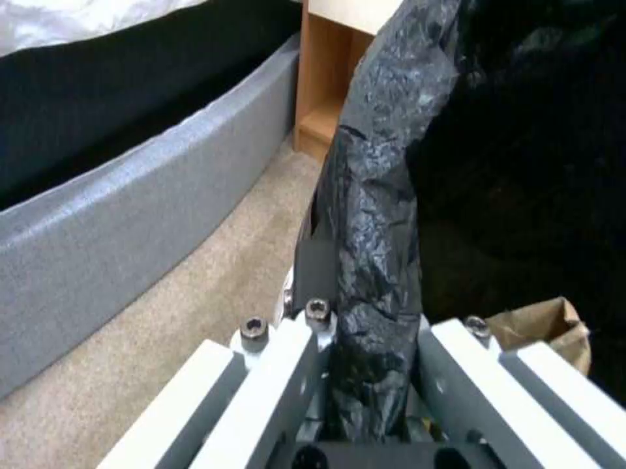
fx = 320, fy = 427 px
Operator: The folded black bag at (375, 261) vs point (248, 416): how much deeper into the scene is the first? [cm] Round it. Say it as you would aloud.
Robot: Three centimetres.
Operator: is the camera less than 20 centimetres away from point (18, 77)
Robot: No.
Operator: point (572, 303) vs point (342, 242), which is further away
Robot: Point (572, 303).
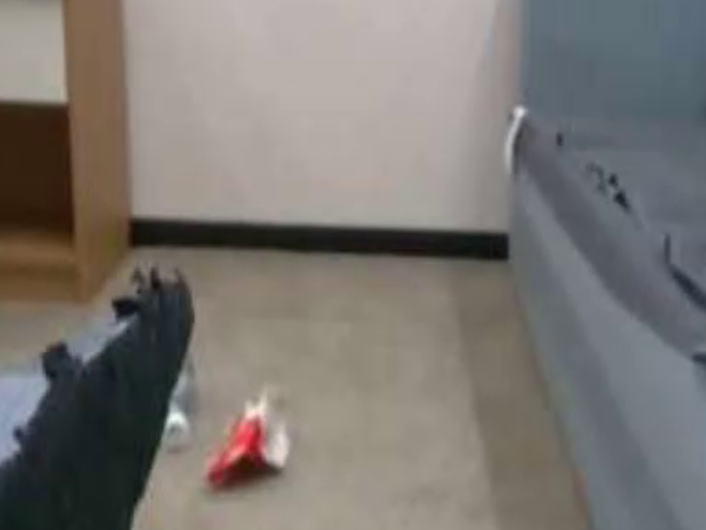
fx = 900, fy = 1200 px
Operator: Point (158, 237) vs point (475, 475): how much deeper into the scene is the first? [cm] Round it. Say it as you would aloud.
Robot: Eighty-four centimetres.
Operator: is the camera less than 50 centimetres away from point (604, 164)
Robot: No.
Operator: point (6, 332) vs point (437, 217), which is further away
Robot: Point (437, 217).
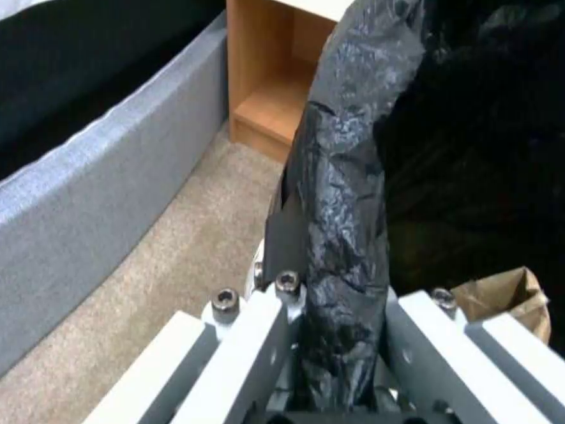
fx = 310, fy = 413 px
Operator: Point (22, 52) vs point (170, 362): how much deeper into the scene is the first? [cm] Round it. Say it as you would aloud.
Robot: Twenty-nine centimetres.
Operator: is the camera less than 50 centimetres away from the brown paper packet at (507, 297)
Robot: Yes.
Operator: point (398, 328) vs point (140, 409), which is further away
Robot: Point (398, 328).
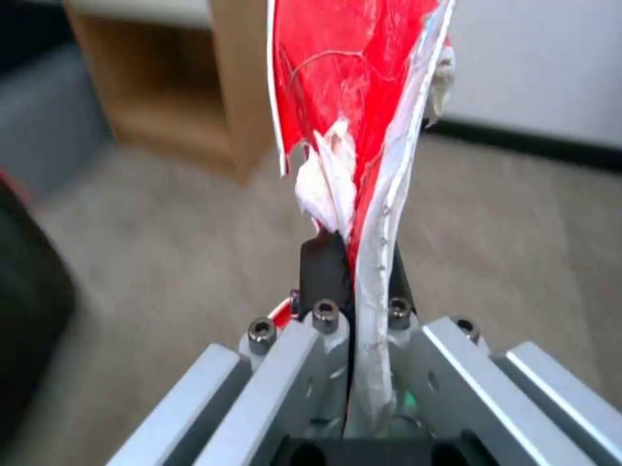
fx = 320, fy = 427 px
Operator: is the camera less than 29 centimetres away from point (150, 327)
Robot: No.
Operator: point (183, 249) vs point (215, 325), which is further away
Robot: Point (183, 249).
